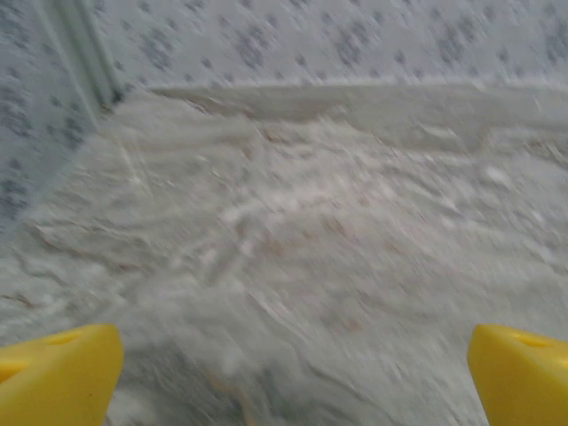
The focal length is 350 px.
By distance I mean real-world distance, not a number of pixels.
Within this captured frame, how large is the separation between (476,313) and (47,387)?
19.6 cm

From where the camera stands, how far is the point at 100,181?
0.30m

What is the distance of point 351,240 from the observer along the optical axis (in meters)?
0.23

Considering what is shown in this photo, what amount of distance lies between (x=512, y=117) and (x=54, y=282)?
40.5 cm

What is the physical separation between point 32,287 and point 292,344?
171 mm

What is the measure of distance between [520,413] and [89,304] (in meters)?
0.22

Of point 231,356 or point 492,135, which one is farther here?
point 492,135

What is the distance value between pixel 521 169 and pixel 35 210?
0.39 metres

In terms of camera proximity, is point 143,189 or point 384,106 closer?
point 143,189

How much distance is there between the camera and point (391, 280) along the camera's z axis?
0.21 meters

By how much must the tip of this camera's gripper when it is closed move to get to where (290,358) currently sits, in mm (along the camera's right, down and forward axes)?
(0, 40, 86)

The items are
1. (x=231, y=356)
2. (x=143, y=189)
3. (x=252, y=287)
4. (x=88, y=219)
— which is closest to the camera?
(x=231, y=356)

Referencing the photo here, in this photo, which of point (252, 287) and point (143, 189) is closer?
point (252, 287)

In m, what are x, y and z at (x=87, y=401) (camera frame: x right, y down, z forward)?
(-0.047, 0.044, 0.080)

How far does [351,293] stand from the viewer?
0.671 feet

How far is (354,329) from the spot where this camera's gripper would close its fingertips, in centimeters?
10.5

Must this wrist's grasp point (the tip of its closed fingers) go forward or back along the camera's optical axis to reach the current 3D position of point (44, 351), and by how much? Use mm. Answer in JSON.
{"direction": "back", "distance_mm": 19}

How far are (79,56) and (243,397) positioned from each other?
1.399 feet

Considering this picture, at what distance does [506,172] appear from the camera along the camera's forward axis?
0.27m

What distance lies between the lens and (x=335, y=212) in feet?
0.83

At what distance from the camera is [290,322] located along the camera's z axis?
0.635 ft

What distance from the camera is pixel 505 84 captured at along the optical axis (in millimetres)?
378

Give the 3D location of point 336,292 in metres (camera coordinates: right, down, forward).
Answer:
(0.029, 0.047, 0.206)

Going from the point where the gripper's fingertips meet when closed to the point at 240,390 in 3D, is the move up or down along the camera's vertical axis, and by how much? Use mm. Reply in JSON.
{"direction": "down", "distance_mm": 51}

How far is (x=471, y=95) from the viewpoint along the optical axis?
1.198ft

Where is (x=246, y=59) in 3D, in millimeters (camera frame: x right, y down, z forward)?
(-51, -187, 422)

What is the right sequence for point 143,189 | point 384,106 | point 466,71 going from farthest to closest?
point 466,71 → point 384,106 → point 143,189
